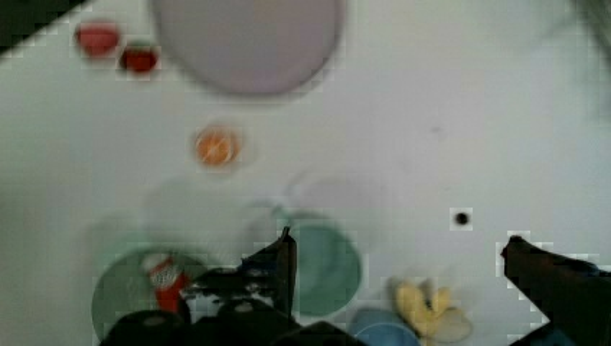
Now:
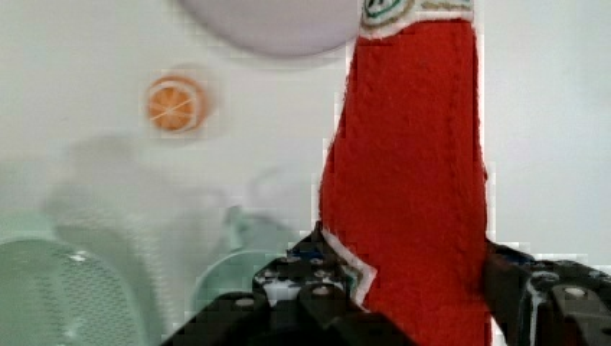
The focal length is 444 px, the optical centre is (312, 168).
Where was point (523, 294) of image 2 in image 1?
on the gripper
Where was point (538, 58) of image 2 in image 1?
[451, 49]
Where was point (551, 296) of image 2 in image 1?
on the gripper
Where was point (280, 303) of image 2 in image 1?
on the gripper
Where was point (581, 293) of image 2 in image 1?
on the gripper
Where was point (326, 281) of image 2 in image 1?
on the gripper
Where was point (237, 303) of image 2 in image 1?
on the gripper
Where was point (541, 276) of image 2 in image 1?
on the gripper
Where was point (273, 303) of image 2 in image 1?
on the gripper
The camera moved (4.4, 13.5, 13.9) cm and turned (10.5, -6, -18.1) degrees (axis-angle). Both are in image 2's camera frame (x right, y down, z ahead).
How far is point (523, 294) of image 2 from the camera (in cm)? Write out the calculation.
Match in image 1: it moves with the camera, so can't triangulate
Depth ~ 12.3 cm
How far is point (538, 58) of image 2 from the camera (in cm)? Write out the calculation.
Match in image 1: (451, 49)
Lens distortion: small
With the camera's turn undone = (451, 49) rotated by (-10.5, 6, 18.1) degrees = (518, 185)
Disparity in y = 185 - 58 = 127 px
Pixels from centre = 185 - 168 = 17 px
Depth = (focal length * move down - pixels from centre * move ahead) / disparity = (444 * 13.5 - 17 * 13.9) / 127 = (5994 - 236.3) / 127 = 5757.7 / 127 = 45.3 cm
